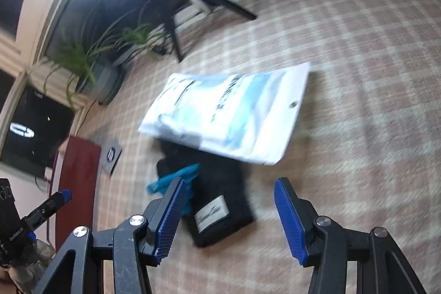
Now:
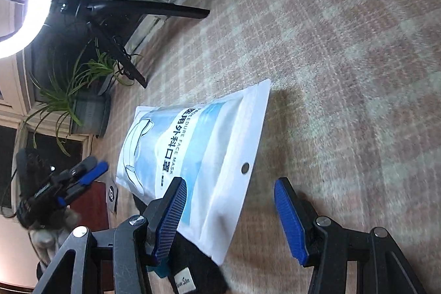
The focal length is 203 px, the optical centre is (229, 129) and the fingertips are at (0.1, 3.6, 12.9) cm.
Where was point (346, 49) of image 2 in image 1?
[354, 55]
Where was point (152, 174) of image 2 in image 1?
[196, 119]
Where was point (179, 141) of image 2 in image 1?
[232, 94]
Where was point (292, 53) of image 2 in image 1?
[320, 53]
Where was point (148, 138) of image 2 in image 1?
[195, 92]
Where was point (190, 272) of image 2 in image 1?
[224, 198]
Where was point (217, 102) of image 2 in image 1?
[265, 73]
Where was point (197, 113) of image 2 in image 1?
[250, 77]
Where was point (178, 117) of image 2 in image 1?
[229, 78]
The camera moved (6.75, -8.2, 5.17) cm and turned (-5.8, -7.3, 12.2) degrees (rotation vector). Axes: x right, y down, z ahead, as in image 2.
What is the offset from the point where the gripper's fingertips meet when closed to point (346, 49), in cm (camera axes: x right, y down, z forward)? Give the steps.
Same point in image 1: (354, 55)
Lens distortion: too large to triangulate
Depth ≈ 11.3 cm
Right of the camera ≈ 7.9 cm
Down from the camera ≈ -5.4 cm
From the fingertips = (right, down, depth) - fingertips = (7.9, -5.4, 11.3) - (0.1, 3.6, 12.9) = (7.8, -9.0, -1.6) cm
Between the fingers? no
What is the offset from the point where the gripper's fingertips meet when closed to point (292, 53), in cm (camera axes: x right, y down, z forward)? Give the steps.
Same point in image 1: (320, 53)
Lens distortion: too large to triangulate
Depth ≈ 14.3 cm
Right of the camera ≈ 4.8 cm
Down from the camera ≈ -5.8 cm
From the fingertips = (right, down, depth) - fingertips = (4.8, -5.8, 14.3) - (0.1, 3.6, 12.9) = (4.7, -9.4, 1.4) cm
Between the fingers? no
